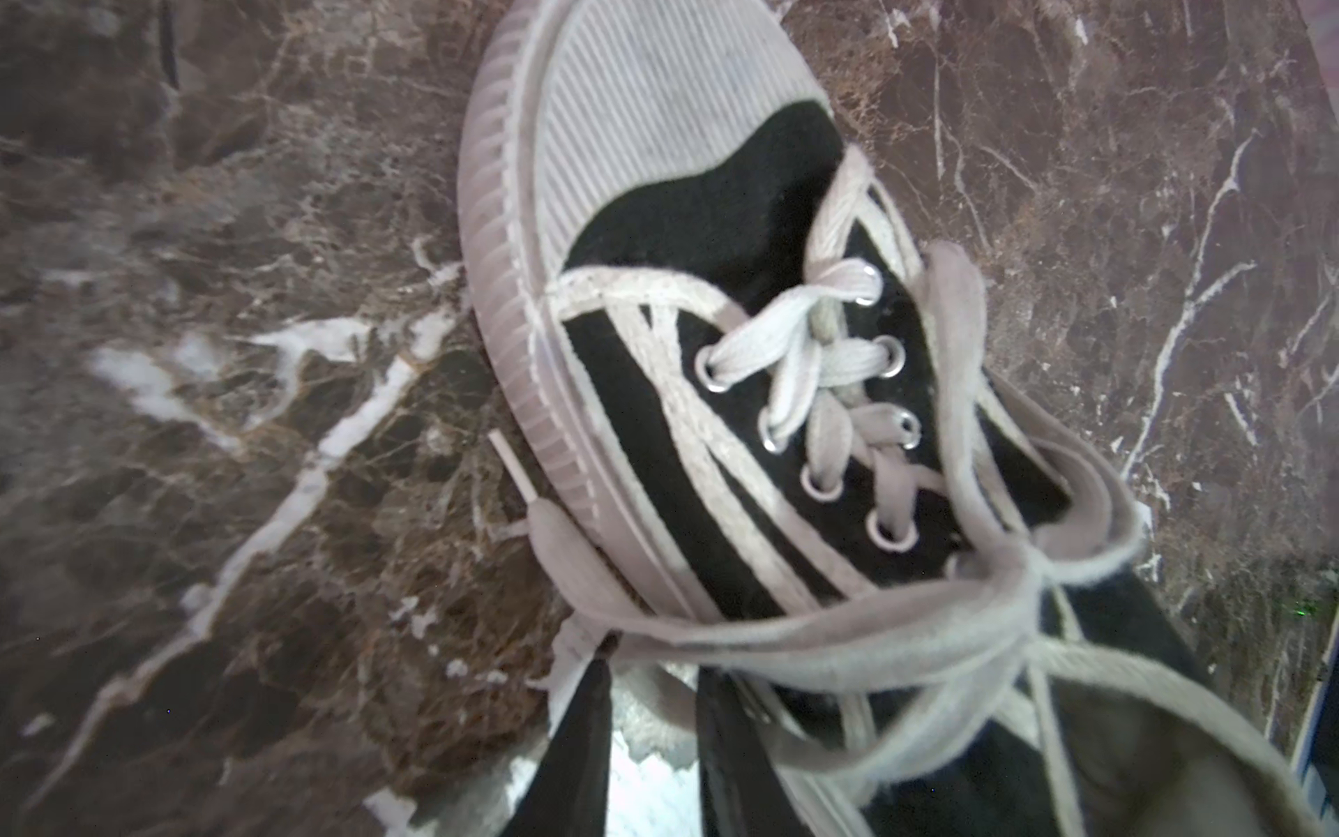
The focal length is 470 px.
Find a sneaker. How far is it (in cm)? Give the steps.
Location: (676, 274)
Edge pixels: (609, 628), (985, 371)
Apparent size = √((985 − 609)² + (628 − 371)²) = 455 px
Real size ≈ 9.3 cm
Depth = focal length × real size / apparent size = 470 × 9.3 / 455 = 9.6 cm
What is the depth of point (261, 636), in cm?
9.1
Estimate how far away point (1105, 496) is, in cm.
9.3
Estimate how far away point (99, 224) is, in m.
0.09
